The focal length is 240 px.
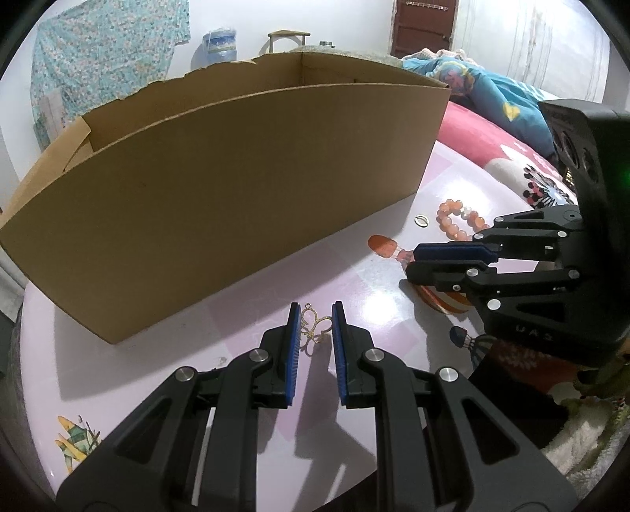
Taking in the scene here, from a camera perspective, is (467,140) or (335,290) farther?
(467,140)

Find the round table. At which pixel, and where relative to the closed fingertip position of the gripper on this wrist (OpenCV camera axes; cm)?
(244, 307), offset (-4.4, 0.0, 1.3)

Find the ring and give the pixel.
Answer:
(422, 220)

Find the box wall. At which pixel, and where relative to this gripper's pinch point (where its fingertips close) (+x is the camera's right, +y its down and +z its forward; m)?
(221,197), offset (-0.042, -0.059, -0.030)

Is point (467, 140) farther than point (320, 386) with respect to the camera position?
Yes

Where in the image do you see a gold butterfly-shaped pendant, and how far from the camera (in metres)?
[314,327], 0.138 metres

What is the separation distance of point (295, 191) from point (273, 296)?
0.067 meters

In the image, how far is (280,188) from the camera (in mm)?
118

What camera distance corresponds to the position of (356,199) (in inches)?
6.64

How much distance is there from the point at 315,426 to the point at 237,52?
2.195 meters

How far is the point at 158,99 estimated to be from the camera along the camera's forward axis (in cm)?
18.5

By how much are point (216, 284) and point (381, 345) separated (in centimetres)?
10.7

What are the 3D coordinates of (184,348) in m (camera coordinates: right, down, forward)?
(-0.079, 0.059, 0.122)

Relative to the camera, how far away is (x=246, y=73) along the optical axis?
0.747 ft

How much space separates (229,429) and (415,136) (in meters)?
0.194

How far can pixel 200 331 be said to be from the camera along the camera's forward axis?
0.426ft

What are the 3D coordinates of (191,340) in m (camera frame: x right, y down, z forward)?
(-0.076, 0.054, 0.125)

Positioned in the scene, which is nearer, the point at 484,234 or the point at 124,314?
the point at 124,314

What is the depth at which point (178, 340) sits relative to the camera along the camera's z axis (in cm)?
12.4

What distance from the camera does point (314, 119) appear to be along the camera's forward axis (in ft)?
0.322

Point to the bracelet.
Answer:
(459, 221)

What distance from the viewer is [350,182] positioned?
0.150 meters
